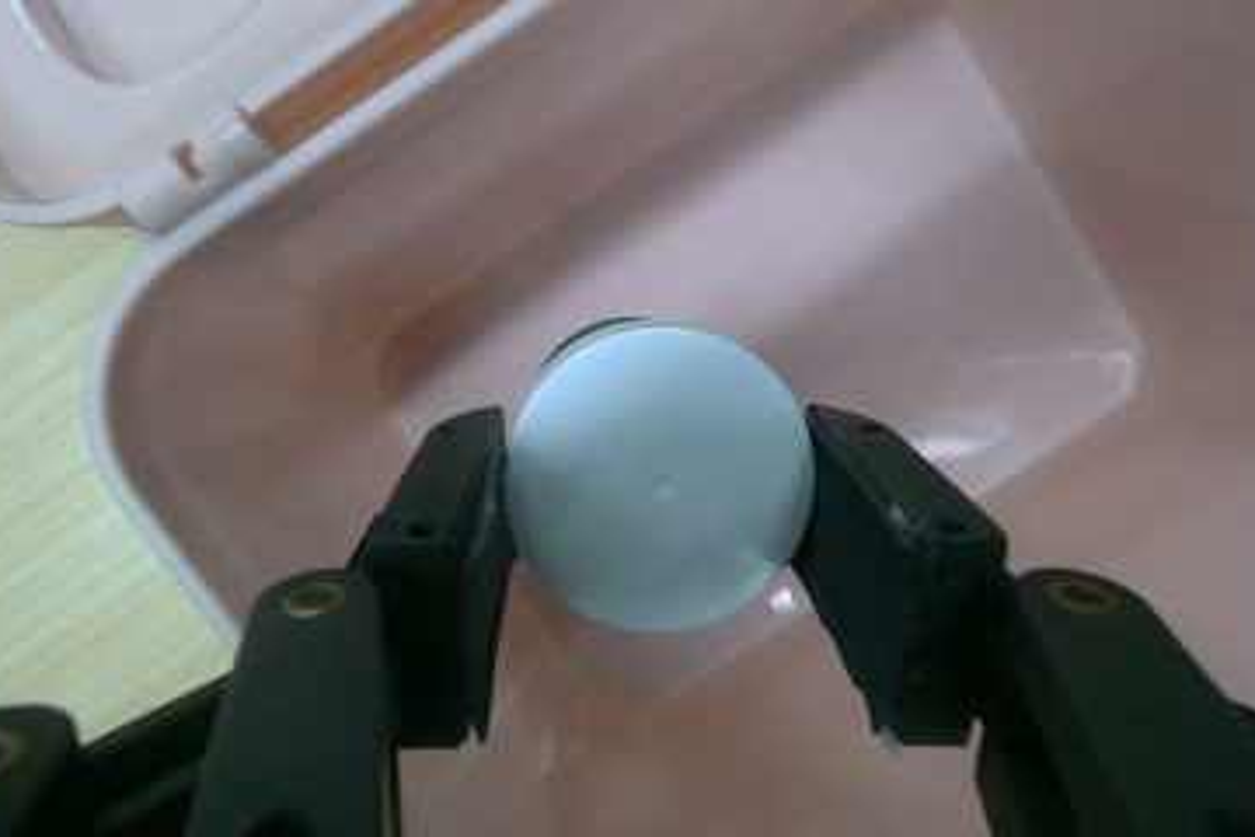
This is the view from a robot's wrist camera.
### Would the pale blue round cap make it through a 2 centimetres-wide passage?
No

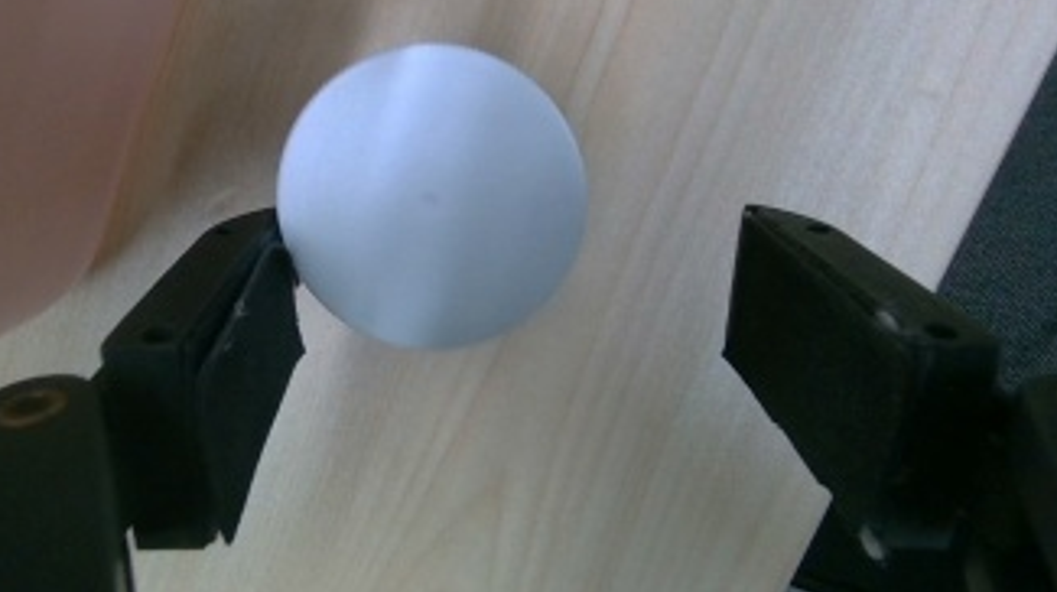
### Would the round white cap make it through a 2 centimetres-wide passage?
No

